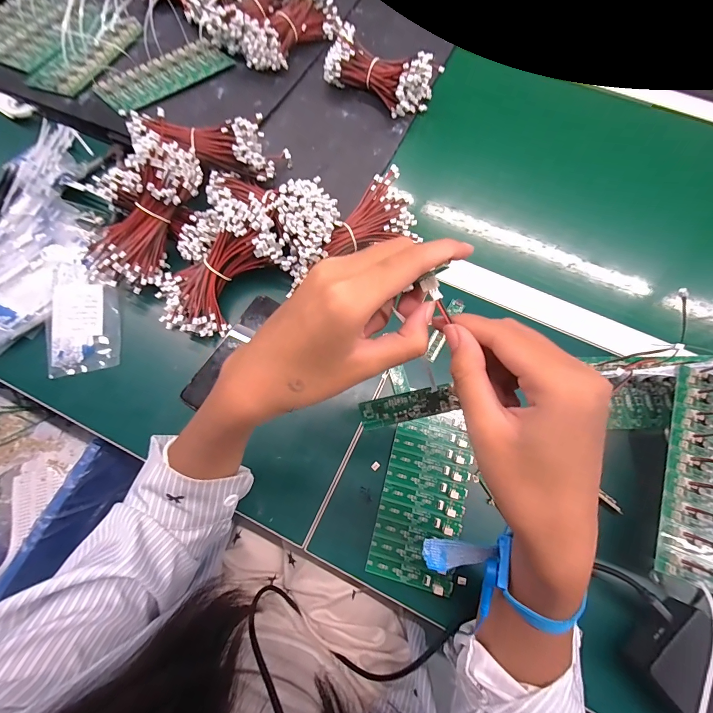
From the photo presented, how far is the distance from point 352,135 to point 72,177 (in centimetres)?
38.6

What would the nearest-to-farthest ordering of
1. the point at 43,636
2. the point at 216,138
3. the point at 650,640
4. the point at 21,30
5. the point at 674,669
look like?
1. the point at 43,636
2. the point at 674,669
3. the point at 650,640
4. the point at 216,138
5. the point at 21,30

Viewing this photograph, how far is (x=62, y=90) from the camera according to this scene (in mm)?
483

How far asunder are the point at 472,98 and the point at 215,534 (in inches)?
28.40

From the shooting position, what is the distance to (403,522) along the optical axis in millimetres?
351

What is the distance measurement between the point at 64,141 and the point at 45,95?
79 millimetres

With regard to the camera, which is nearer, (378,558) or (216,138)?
(378,558)

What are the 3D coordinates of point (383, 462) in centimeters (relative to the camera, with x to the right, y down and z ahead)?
(2.9, 11.6, 37.1)

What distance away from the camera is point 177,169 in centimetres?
38.3

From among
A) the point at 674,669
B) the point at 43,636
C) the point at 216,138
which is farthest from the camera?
the point at 216,138

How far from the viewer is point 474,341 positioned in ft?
0.558

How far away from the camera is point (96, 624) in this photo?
0.207m

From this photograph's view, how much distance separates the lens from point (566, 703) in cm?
22.9

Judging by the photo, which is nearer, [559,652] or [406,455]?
[559,652]

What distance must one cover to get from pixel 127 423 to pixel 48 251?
0.236m

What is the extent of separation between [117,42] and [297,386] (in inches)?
28.09

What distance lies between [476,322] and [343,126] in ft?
1.584

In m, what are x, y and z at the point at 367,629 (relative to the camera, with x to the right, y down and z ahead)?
(0.013, 0.328, 0.409)

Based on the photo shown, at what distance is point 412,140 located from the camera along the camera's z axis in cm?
56.7

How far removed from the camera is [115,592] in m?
0.223

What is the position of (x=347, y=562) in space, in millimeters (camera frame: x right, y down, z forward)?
(-9, 207, 343)

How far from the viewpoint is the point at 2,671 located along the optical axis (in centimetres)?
17.4

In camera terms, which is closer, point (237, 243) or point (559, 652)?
point (559, 652)
